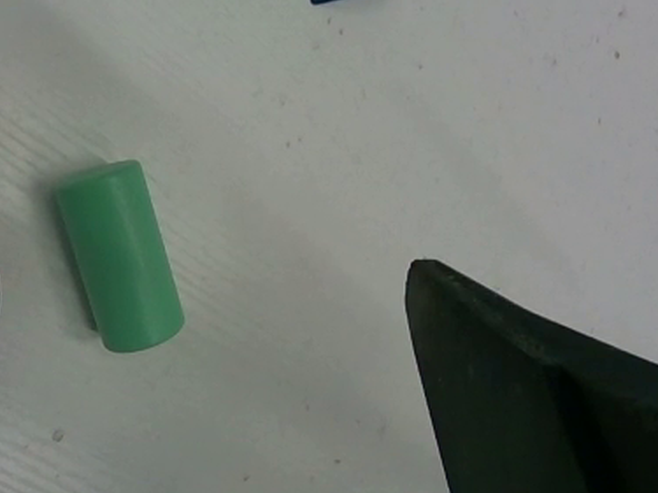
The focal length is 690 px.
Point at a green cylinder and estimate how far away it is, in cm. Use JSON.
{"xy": [118, 255], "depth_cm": 21.5}
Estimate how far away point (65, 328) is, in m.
0.233
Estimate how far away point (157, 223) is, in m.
0.228
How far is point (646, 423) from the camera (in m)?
0.064
